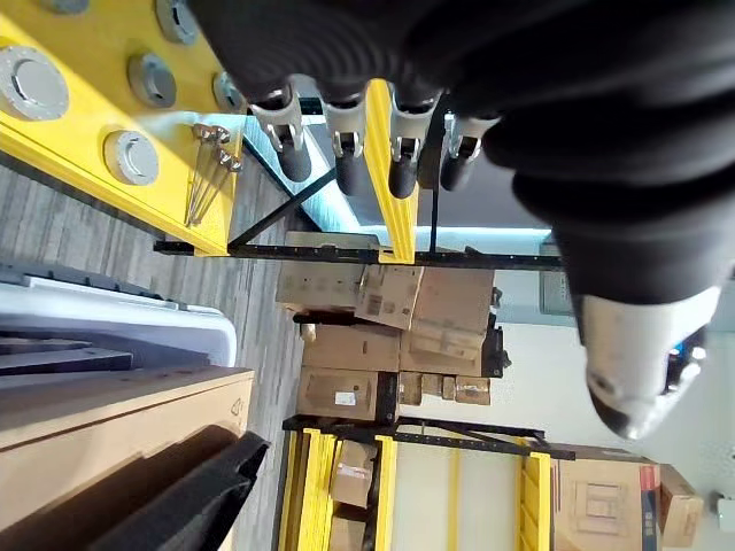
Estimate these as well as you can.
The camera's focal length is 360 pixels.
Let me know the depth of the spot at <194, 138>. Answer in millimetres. approx. 698 mm
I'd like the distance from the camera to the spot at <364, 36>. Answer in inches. approx. 2.6 in
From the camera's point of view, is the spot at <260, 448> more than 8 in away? yes
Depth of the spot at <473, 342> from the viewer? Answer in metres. approx. 1.328 m
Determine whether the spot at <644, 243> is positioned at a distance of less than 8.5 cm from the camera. yes
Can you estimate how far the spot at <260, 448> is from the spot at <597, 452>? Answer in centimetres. approx. 182.7 cm
